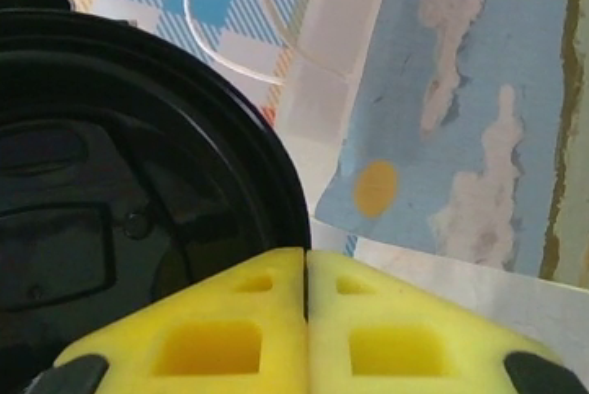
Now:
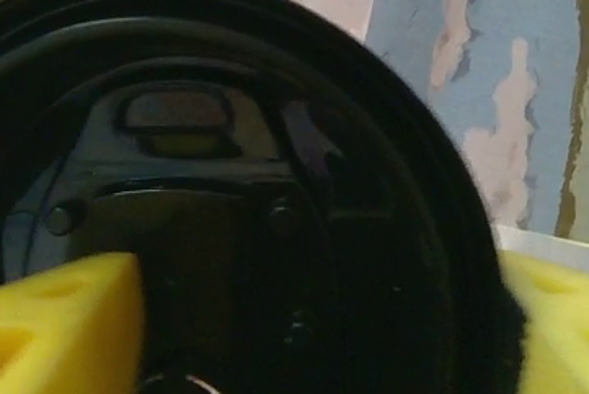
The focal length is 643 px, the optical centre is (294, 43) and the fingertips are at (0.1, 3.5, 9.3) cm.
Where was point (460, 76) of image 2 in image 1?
[450, 120]
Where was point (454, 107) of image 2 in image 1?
[443, 150]
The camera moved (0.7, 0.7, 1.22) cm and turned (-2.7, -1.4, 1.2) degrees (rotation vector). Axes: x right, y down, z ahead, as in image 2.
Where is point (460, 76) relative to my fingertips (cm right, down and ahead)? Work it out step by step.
Same point in image 1: (450, 120)
Lens distortion: small, but the parallax is too slight for a reliable depth
Depth by eye ≈ 34.4 cm
Right of the camera = (x - centre x) · depth / focal length = (460 - 294) · 34.4 / 643 = 8.9 cm
Down from the camera = (y - centre y) · depth / focal length = (76 - 43) · 34.4 / 643 = 1.8 cm
From the fingertips = (right, down, depth) - fingertips = (8.9, 1.8, 34.4) - (0.1, 3.5, 9.3) = (8.8, -1.7, 25.1) cm
Would the fingertips close on that exact spot? no
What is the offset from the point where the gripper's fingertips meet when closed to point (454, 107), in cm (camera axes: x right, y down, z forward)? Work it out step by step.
Same point in image 1: (443, 150)
Lens distortion: small
With the camera's turn undone = (443, 150) rotated by (2.7, 1.4, -1.2) degrees = (461, 116)
Parallax in y = 116 - 107 = 9 px, too small to triangulate
Depth by eye ≈ 34.3 cm
Right of the camera = (x - centre x) · depth / focal length = (454 - 294) · 34.3 / 643 = 8.5 cm
Down from the camera = (y - centre y) · depth / focal length = (107 - 43) · 34.3 / 643 = 3.4 cm
From the fingertips = (right, down, depth) - fingertips = (8.5, 3.4, 34.3) - (0.1, 3.5, 9.3) = (8.4, -0.1, 25.0) cm
Would the fingertips close on that exact spot? no
